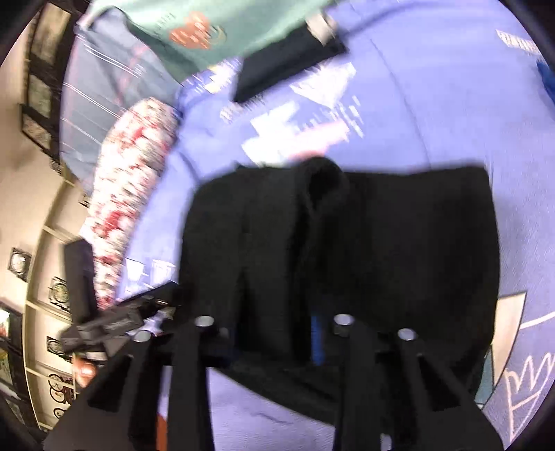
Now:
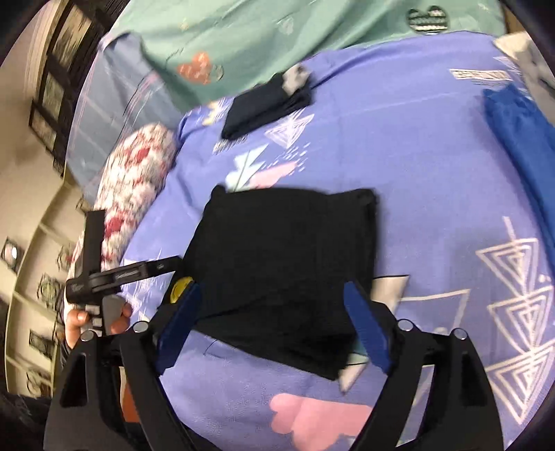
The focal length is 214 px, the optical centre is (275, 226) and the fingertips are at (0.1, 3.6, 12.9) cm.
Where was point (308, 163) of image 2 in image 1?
[367, 128]
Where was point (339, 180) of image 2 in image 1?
[422, 150]
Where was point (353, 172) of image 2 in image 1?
[437, 138]
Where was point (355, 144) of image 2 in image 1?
[425, 103]
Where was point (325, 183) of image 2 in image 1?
[404, 154]
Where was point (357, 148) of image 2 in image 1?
[429, 108]
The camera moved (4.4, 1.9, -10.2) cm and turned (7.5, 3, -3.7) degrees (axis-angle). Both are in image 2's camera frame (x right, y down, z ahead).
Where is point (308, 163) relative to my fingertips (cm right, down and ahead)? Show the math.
Same point in image 1: (367, 128)
Lens distortion: too large to triangulate
Depth by eye ≈ 32.4 cm
Right of the camera ≈ 5.3 cm
Down from the camera ≈ -10.0 cm
Offset = (right, down, depth) - fingertips = (5.3, -10.0, 32.4) - (0.1, 3.6, 12.9) = (5.2, -13.6, 19.5) cm
Between the fingers? no
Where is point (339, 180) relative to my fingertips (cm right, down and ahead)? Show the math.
Same point in image 1: (422, 150)
Lens distortion: too large to triangulate
Depth by eye ≈ 27.1 cm
Right of the camera ≈ 8.5 cm
Down from the camera ≈ -6.1 cm
Offset = (right, down, depth) - fingertips = (8.5, -6.1, 27.1) - (0.1, 3.6, 12.9) = (8.4, -9.7, 14.2) cm
Between the fingers? no
